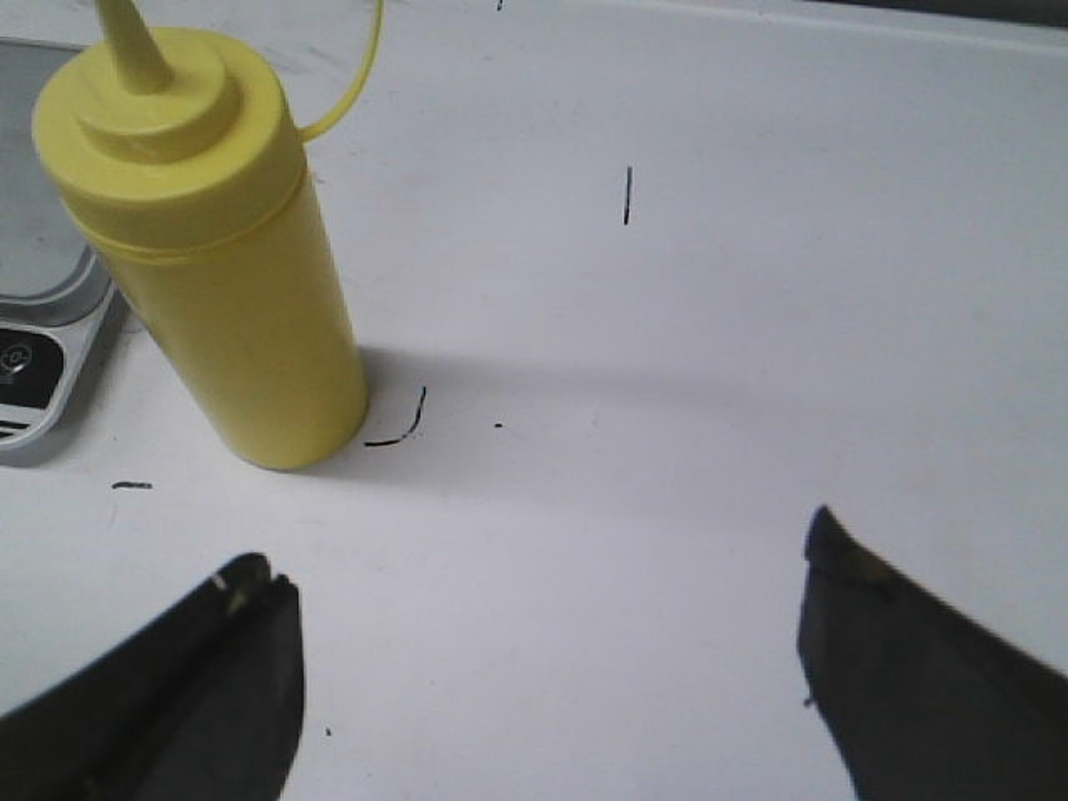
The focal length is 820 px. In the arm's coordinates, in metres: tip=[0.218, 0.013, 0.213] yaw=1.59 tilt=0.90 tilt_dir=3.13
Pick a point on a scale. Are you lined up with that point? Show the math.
Scale: pixel (57, 291)
Going straight down, the gripper lands at: (536, 771)
Gap right in the image ~ -0.189 m
Gap up in the image ~ 0.173 m
Image right, in the arm's axes = (cos(yaw), sin(yaw)) = (cos(1.59), sin(1.59)) = (-0.019, 1.000)
Image up, in the arm's axes = (-sin(yaw), cos(yaw)) = (-1.000, -0.019)
Move = gap right * image right + gap up * image up = -0.189 * (-0.019, 1.000) + 0.173 * (-1.000, -0.019) = (-0.169, -0.192) m
Target = tip + move = (0.218, 0.013) + (-0.169, -0.192) = (0.049, -0.179) m
Length of the move = sqrt((-0.169)**2 + (-0.192)**2) = 0.256 m
Lined up (within 0.02 m)? 0.256 >= 0.02, so no
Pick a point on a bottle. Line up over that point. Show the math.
Bottle: pixel (169, 137)
Going straight down, the gripper lands at: (536, 771)
Gap right in the image ~ -0.086 m
Gap up in the image ~ 0.119 m
Image right, in the arm's axes = (cos(yaw), sin(yaw)) = (cos(1.59), sin(1.59)) = (-0.019, 1.000)
Image up, in the arm's axes = (-sin(yaw), cos(yaw)) = (-1.000, -0.019)
Move = gap right * image right + gap up * image up = -0.086 * (-0.019, 1.000) + 0.119 * (-1.000, -0.019) = (-0.117, -0.088) m
Target = tip + move = (0.218, 0.013) + (-0.117, -0.088) = (0.101, -0.075) m
Length of the move = sqrt((-0.117)**2 + (-0.088)**2) = 0.146 m
Lined up before the move (within 0.02 m)? 0.146 >= 0.02, so no
